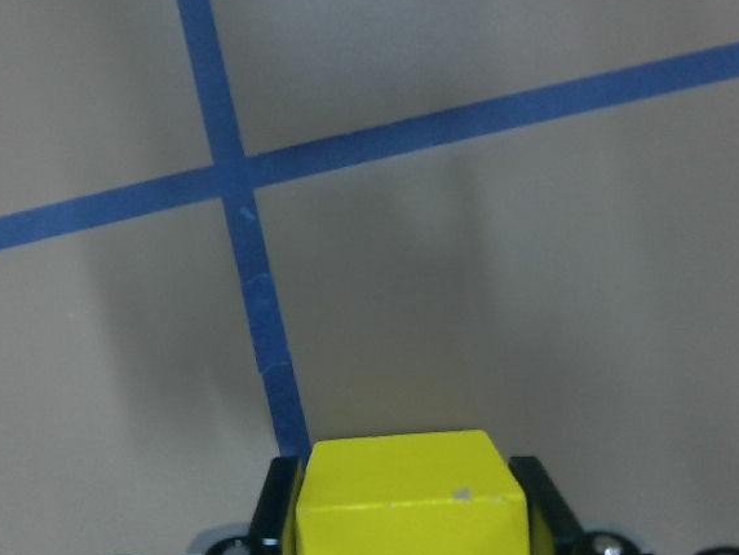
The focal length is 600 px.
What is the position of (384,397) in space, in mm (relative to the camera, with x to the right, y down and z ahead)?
(4, 36, 181)

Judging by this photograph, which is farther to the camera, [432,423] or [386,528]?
[432,423]

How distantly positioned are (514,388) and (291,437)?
6.9cm

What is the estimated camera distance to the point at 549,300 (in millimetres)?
179

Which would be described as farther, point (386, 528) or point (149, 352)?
point (149, 352)

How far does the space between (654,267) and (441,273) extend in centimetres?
6.2

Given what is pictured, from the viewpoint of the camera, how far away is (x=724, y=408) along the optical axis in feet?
0.587

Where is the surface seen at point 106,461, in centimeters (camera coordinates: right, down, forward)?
(-8.1, 5.6, 18.3)

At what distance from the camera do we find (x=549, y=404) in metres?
0.180

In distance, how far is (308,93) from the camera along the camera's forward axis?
7.02 inches

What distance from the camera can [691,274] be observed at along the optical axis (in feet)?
0.583

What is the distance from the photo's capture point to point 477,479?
140mm

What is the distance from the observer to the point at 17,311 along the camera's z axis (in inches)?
7.13

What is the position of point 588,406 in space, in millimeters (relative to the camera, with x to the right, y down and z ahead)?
(65, 38, 180)

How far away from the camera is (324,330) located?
18.1 centimetres

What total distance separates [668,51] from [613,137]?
0.097 feet

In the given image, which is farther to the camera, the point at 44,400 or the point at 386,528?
the point at 44,400

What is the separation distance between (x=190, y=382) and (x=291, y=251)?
50 mm

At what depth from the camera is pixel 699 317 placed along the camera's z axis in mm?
178

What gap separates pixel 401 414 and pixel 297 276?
0.052 meters

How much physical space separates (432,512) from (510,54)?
0.128m
